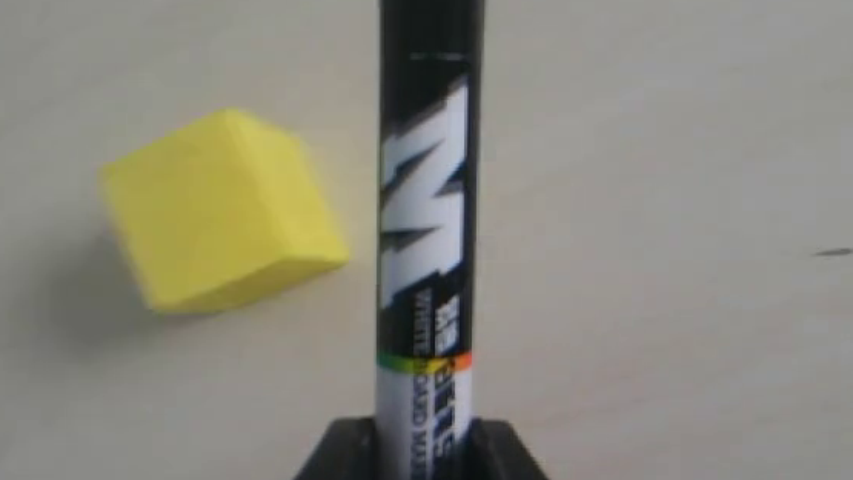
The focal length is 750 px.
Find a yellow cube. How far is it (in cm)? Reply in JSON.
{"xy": [223, 217], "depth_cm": 27.5}
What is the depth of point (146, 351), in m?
0.348
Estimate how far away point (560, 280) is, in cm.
30.1
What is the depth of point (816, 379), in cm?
27.7
